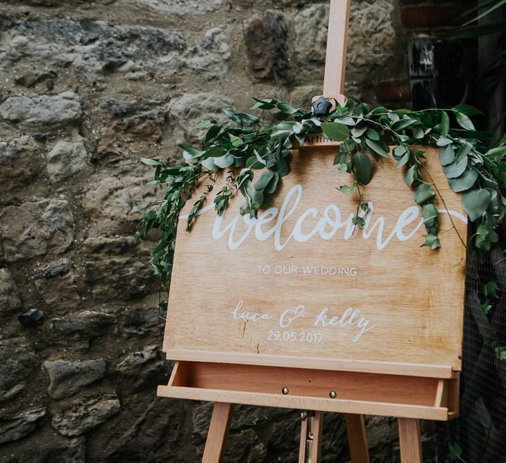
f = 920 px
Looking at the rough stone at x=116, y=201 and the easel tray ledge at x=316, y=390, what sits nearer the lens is the easel tray ledge.
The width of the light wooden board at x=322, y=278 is 2 ft.
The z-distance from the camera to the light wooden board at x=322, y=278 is 6 ft.
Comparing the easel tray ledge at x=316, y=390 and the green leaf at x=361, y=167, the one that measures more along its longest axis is the easel tray ledge.
